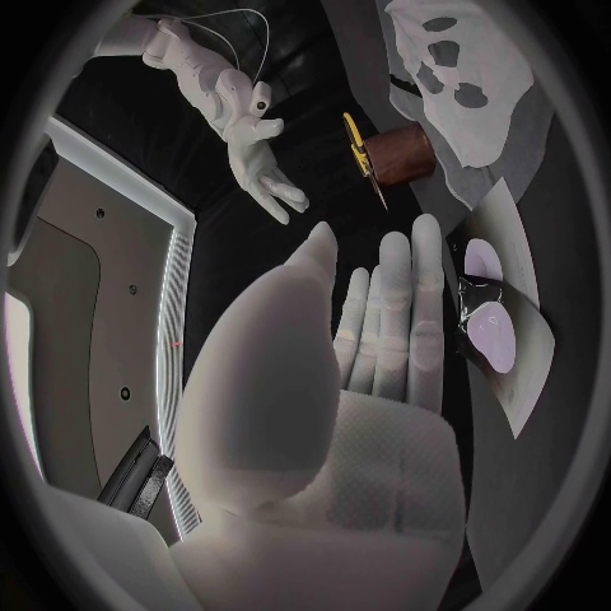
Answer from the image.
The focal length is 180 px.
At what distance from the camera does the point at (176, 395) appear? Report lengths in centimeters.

roughly 107 cm

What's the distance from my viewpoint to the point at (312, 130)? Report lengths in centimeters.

roughly 85 cm

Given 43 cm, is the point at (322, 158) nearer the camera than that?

no

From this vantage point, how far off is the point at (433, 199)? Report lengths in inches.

roughly 10 in

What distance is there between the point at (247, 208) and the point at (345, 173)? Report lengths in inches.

roughly 24 in

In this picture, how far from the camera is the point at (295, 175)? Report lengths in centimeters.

roughly 85 cm

